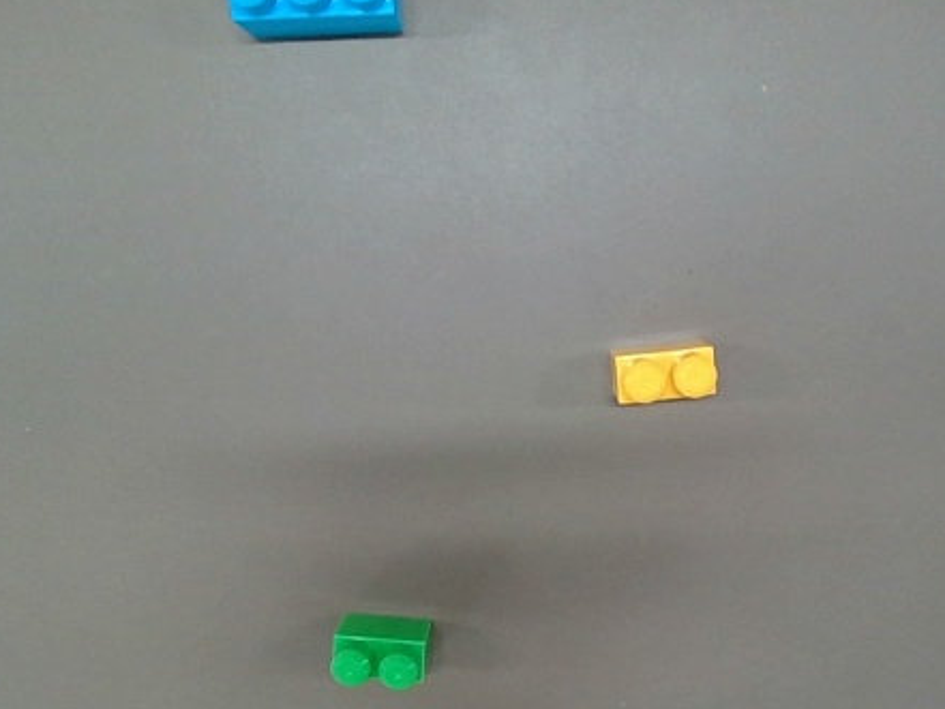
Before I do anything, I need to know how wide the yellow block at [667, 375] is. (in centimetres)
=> approx. 3.2 cm
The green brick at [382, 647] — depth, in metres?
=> approx. 0.567 m
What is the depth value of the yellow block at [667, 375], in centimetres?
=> approx. 52.4 cm
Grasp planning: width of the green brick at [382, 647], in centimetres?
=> approx. 4.6 cm
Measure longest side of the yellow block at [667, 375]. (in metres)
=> approx. 0.064 m
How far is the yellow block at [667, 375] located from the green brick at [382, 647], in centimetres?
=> approx. 26.5 cm
